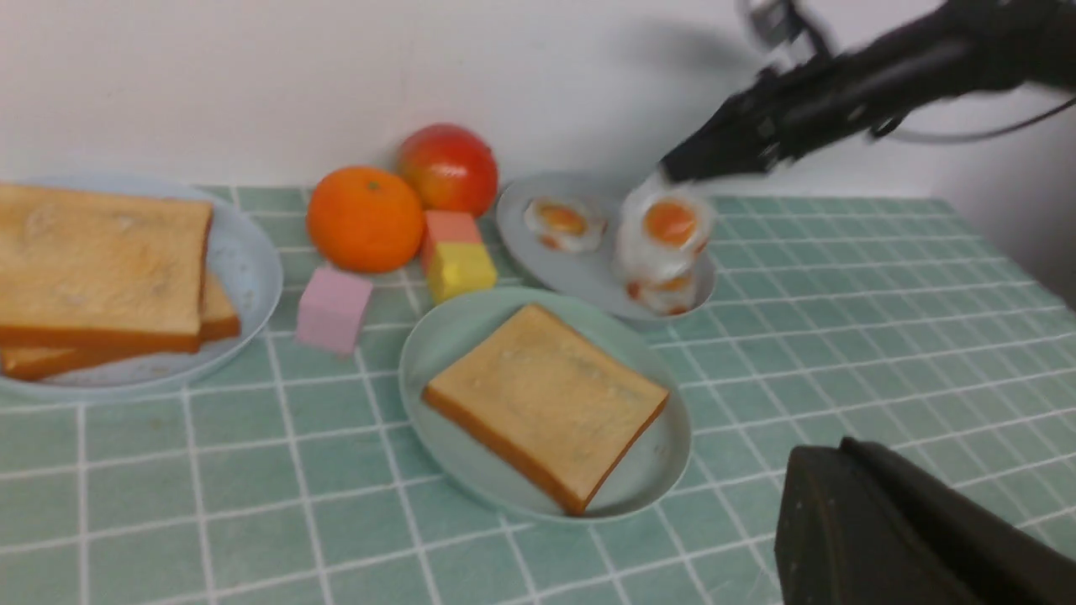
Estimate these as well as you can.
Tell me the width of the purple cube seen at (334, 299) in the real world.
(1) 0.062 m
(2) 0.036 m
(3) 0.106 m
2
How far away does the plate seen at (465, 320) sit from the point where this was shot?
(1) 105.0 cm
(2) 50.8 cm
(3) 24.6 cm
2
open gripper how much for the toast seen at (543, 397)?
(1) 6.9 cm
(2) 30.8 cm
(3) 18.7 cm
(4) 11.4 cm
4
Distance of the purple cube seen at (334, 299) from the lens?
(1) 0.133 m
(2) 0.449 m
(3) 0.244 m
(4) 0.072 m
2
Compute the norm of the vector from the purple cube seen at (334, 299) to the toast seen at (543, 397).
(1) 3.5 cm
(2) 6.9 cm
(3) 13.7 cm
3
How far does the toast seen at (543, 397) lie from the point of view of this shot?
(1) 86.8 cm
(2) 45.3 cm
2
